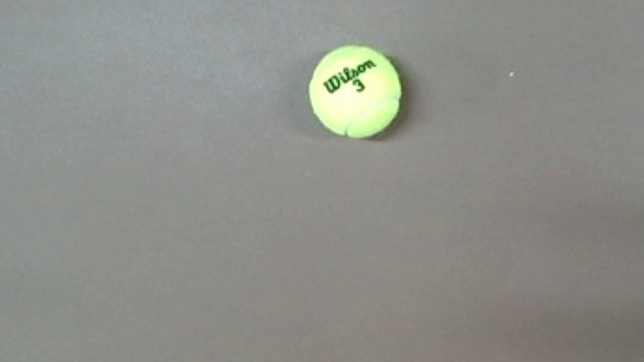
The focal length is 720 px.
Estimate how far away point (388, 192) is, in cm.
59.3
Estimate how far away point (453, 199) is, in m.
0.592
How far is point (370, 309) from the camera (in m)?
0.611
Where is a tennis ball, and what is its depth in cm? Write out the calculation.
Position in the image: (355, 91)
Edges: (310, 92), (399, 92)
Span in pixels = 399 - 310 = 89 px
Physical span ~ 6.6 cm
Depth = focal length * physical span / span in pixels = 720 * 6.6 / 89 = 53.4 cm
